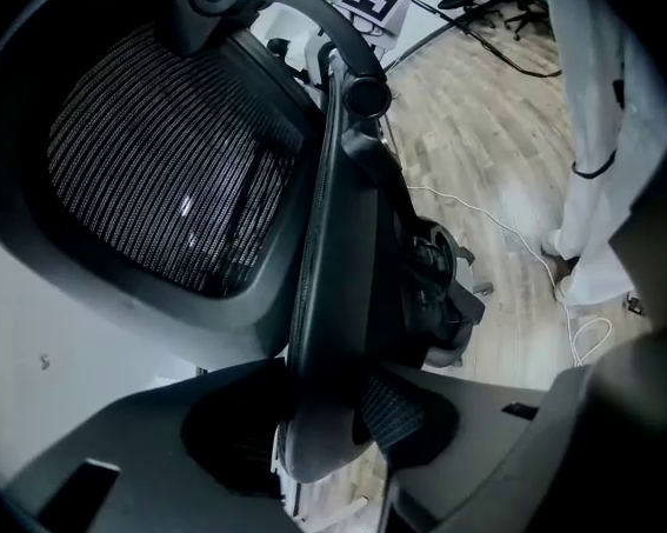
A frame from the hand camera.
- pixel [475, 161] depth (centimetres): 89
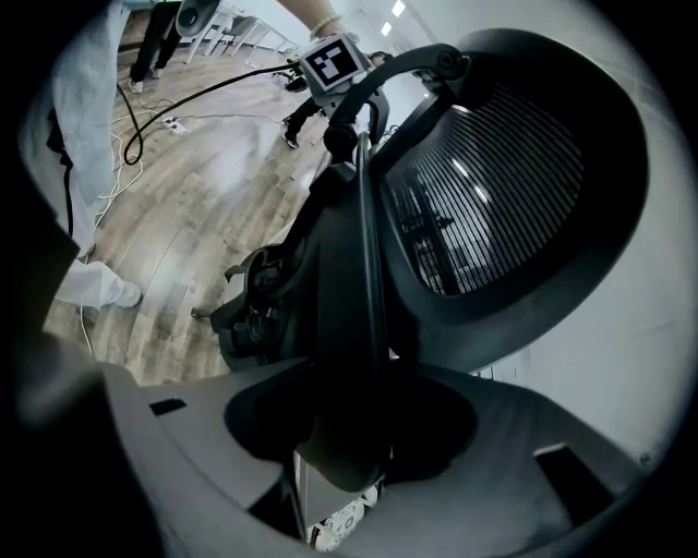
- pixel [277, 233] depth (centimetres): 118
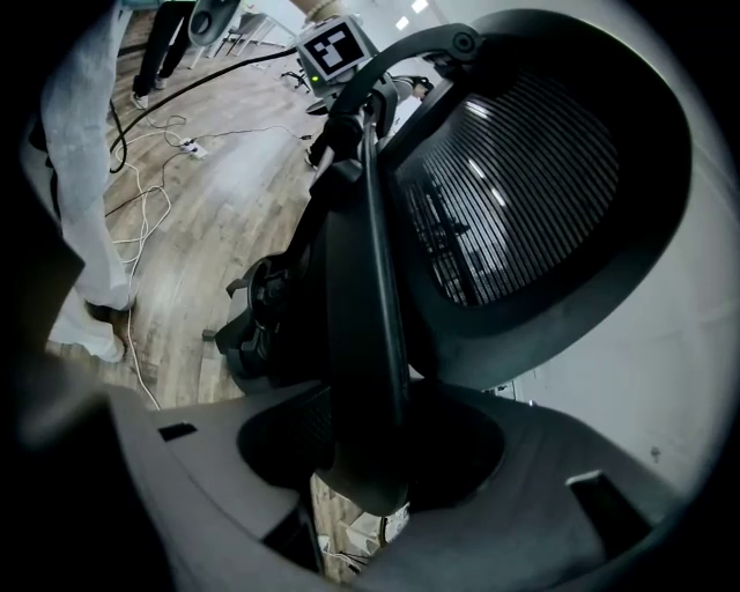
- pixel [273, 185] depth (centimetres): 121
